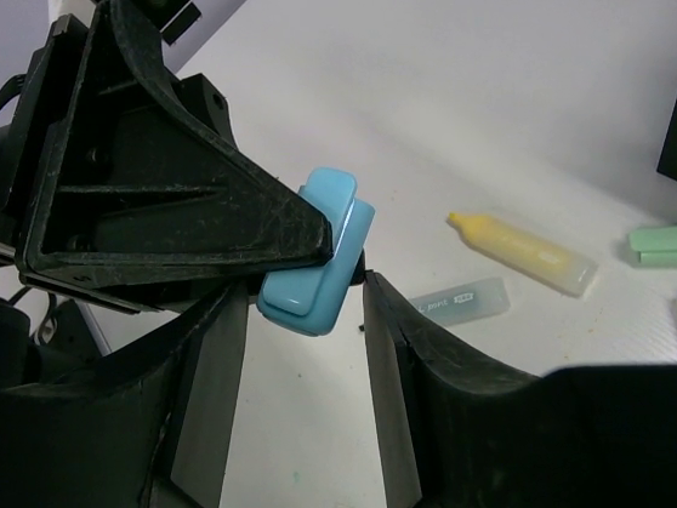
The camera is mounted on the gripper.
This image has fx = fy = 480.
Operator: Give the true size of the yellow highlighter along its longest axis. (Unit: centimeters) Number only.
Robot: 9.9
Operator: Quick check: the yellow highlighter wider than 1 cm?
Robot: yes
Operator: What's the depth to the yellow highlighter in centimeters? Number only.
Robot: 30.6
